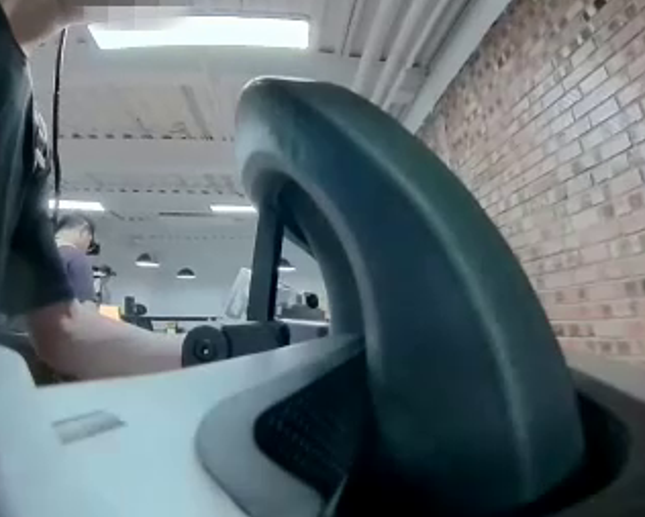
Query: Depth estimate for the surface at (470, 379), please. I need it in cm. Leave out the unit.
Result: 6.5
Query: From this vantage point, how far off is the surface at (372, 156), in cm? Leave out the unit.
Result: 7.1
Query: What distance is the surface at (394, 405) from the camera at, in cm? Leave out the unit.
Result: 8.5
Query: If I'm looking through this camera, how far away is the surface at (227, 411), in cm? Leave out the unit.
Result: 6.9
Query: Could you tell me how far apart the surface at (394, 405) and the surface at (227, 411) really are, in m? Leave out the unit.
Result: 0.043
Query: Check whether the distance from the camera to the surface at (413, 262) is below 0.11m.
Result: yep
